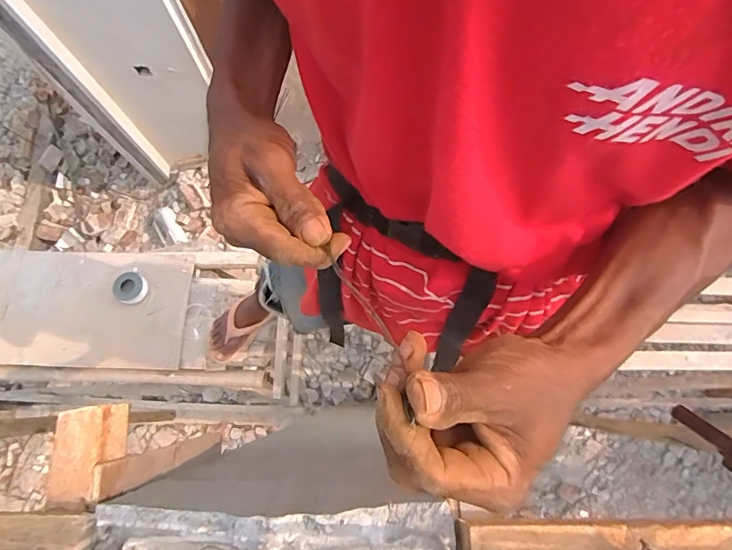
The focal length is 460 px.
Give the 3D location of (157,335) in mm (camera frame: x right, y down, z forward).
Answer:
(-563, 161, 1246)

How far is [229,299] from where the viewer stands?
1294mm

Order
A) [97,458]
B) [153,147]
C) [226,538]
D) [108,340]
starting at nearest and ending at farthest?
1. [226,538]
2. [97,458]
3. [108,340]
4. [153,147]

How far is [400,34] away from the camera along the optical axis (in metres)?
0.216

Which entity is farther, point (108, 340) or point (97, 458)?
point (108, 340)

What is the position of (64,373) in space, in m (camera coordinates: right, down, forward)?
(-0.800, 0.259, 1.226)

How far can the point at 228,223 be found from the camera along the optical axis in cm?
28.7

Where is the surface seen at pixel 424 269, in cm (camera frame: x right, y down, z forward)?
(5.0, -0.5, 39.5)

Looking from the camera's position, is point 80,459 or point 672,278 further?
point 80,459

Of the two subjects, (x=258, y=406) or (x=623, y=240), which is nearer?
(x=623, y=240)

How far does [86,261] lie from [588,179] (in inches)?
53.73

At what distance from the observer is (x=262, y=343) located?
1.272 meters

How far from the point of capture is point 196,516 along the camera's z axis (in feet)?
1.148

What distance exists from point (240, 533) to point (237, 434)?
2.462 metres

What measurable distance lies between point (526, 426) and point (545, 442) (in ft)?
0.043

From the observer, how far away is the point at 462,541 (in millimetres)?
331

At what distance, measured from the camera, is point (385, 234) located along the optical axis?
0.394m

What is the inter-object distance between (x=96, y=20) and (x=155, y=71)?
32.6cm

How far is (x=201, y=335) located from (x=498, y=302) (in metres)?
1.035

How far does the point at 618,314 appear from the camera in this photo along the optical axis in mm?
279

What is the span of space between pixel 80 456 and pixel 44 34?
1940mm

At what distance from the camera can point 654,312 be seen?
0.914 ft

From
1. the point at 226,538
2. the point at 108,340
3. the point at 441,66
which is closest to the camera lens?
the point at 441,66
